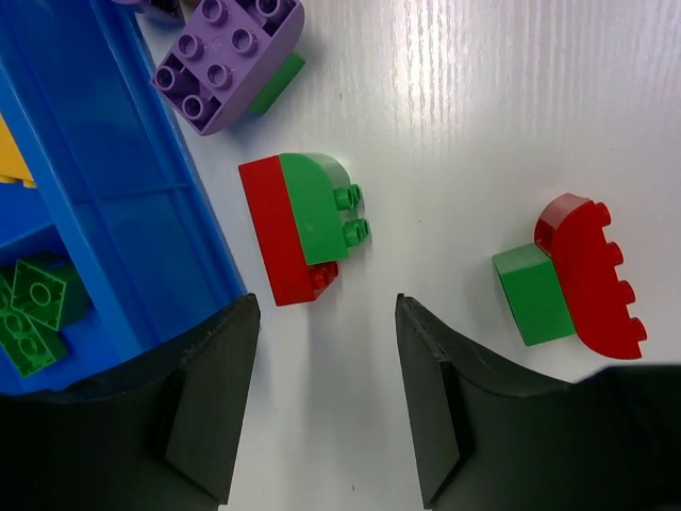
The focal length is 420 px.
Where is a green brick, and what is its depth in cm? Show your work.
Position in the image: (50, 293)
Endpoints: (37, 322), (62, 259)
Span in the image = √((62 − 37)² + (322 − 259)²) = 68 px
Real span ≈ 3.8 cm
Distance = focal length × real span / span in the image = 420 × 3.8 / 68 = 23.5 cm
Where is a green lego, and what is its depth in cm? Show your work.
Position in the image: (526, 270)
Endpoints: (508, 303), (558, 285)
Span in the image = √((558 − 508)² + (303 − 285)²) = 53 px
Real span ≈ 1.9 cm
Distance = focal length × real span / span in the image = 420 × 1.9 / 53 = 15.1 cm
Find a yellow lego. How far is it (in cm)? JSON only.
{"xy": [15, 170], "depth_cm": 19.5}
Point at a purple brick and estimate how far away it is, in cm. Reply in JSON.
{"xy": [232, 45], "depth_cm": 15.3}
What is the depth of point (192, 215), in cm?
19.9
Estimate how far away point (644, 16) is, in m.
0.15
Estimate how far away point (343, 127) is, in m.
0.19
